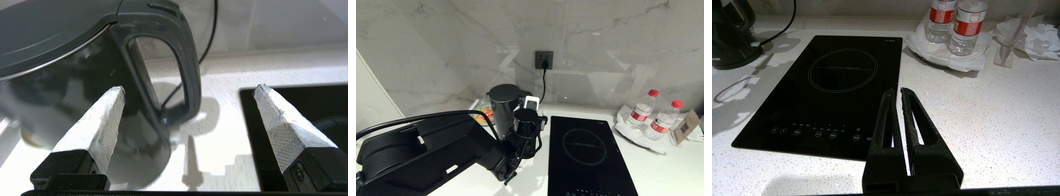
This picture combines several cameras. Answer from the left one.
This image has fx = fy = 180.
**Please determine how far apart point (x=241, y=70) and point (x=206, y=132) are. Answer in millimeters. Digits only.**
176

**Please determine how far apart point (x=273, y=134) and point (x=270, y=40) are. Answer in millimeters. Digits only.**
332

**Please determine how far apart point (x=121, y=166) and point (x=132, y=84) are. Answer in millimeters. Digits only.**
111

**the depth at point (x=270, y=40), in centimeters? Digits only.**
36.1

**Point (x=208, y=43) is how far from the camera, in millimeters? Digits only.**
361

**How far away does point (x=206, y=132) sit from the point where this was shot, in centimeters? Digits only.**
32.1

